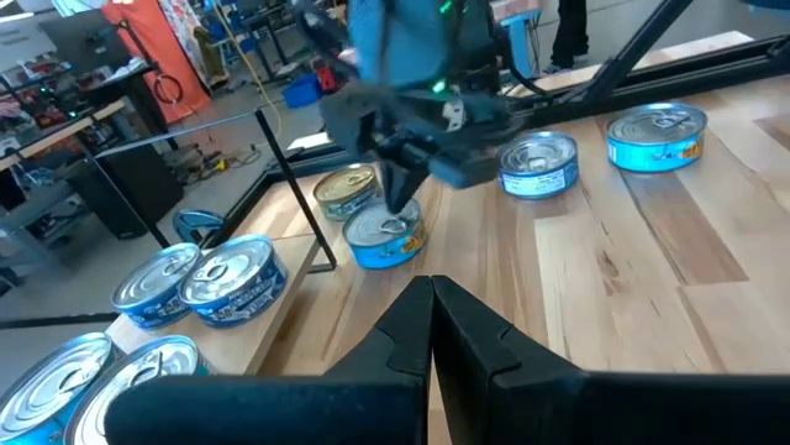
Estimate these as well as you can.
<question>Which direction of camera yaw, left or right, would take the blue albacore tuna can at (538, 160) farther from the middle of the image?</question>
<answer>left</answer>
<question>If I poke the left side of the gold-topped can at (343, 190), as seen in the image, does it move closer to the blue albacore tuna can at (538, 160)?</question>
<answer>yes</answer>
